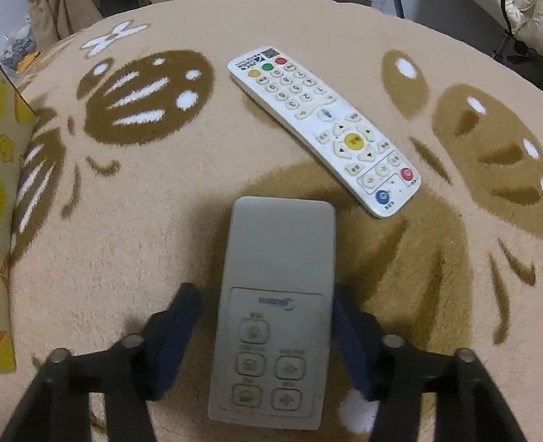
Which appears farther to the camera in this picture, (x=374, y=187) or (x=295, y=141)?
(x=295, y=141)

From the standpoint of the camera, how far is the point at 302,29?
213mm

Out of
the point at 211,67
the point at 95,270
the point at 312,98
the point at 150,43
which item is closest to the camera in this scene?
the point at 95,270

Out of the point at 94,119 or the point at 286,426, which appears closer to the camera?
the point at 286,426

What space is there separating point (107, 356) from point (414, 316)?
0.434 feet

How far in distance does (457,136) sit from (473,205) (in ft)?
0.188

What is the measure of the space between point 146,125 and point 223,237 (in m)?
0.103

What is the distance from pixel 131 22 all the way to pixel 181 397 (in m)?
0.417

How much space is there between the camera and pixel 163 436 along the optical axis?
91 millimetres

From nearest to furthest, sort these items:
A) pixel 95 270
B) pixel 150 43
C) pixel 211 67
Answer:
pixel 95 270 < pixel 211 67 < pixel 150 43

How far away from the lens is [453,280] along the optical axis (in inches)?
4.66

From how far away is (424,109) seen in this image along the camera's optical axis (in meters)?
0.165

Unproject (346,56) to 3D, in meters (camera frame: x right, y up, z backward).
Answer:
(0.066, 0.141, -0.191)

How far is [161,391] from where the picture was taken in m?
0.062

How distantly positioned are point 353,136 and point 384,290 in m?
0.084

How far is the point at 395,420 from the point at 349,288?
78mm

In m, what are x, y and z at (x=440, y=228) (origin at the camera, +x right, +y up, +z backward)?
(0.097, -0.004, -0.130)

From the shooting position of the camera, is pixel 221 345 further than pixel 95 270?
No

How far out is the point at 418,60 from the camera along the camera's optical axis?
7.71 inches

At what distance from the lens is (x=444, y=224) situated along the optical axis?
131mm

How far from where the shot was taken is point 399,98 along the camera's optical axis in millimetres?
169

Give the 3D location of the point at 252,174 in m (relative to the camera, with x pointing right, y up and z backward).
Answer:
(-0.010, 0.026, -0.146)

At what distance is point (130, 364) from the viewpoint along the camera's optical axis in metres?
0.062
